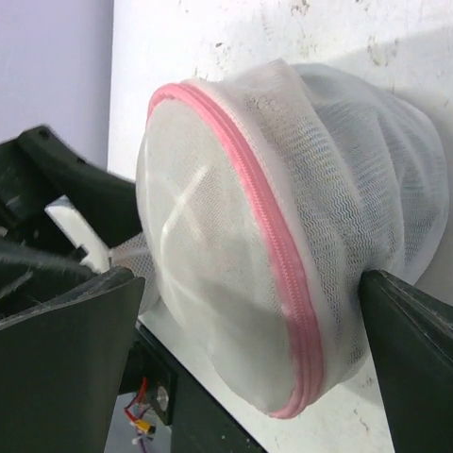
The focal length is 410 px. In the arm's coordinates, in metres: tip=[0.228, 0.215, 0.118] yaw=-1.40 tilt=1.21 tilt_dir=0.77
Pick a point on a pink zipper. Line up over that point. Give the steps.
Pink zipper: at (283, 252)
Spot straight below the gripper: (248, 276)
Offset right in the picture ~ 0.026 m
Offset up in the picture ~ 0.010 m
Picture right, in the arm's axes = (cos(yaw), sin(yaw)) = (cos(-1.40), sin(-1.40)) = (0.170, -0.985)
Picture up, in the arm's axes = (-sin(yaw), cos(yaw)) = (0.985, 0.170)
Move = offset right * picture right + offset up * picture up = 0.026 * (0.170, -0.985) + 0.010 * (0.985, 0.170) = (0.014, -0.024) m
Goal = tip + move = (0.228, 0.215) + (0.014, -0.024) = (0.242, 0.191) m
Distance to move = sqrt(0.014**2 + (-0.024)**2) = 0.028 m
Already lined up (within 0.02 m)? 0.028 >= 0.02, so no
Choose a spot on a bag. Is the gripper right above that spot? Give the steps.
Bag: at (293, 184)
Spot straight below the gripper: (248, 276)
Offset right in the picture ~ 0.024 m
Offset up in the picture ~ 0.031 m
Picture right, in the arm's axes = (cos(yaw), sin(yaw)) = (cos(-1.40), sin(-1.40)) = (0.170, -0.985)
Picture up, in the arm's axes = (-sin(yaw), cos(yaw)) = (0.985, 0.170)
Move = offset right * picture right + offset up * picture up = 0.024 * (0.170, -0.985) + 0.031 * (0.985, 0.170) = (0.035, -0.018) m
Goal = tip + move = (0.228, 0.215) + (0.035, -0.018) = (0.263, 0.197) m
Distance to move = sqrt(0.035**2 + (-0.018)**2) = 0.039 m
Lined up (within 0.02 m)? 0.039 >= 0.02, so no
